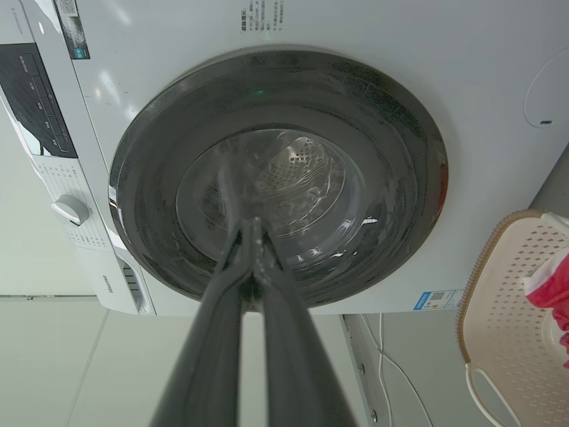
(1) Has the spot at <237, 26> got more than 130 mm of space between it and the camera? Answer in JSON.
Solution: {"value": true}
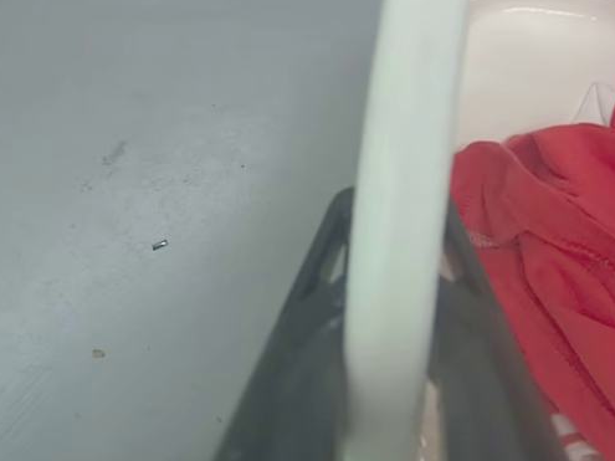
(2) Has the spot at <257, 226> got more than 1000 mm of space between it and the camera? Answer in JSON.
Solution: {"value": false}
